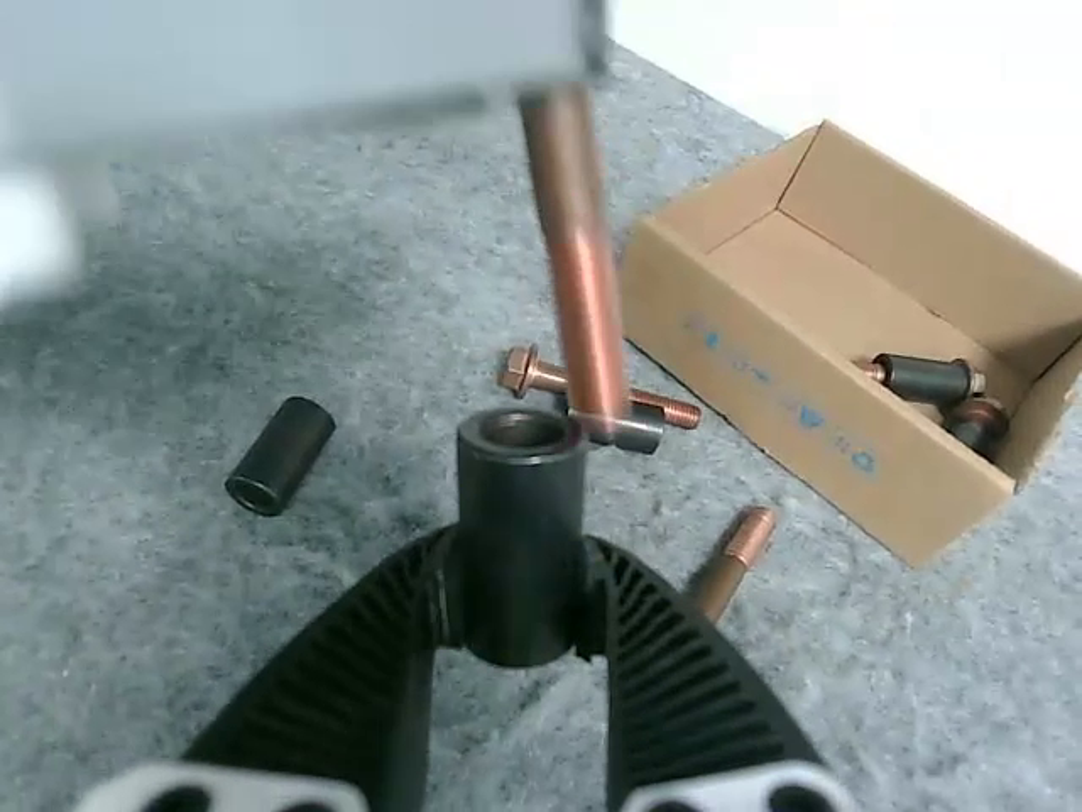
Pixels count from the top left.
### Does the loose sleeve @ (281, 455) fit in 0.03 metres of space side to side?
yes

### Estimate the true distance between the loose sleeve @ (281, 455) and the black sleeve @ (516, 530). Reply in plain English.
It's about 0.139 metres.

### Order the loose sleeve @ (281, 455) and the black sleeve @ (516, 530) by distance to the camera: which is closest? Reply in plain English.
Should be the black sleeve.

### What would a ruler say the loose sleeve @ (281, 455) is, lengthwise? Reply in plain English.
Estimated 0.038 metres.

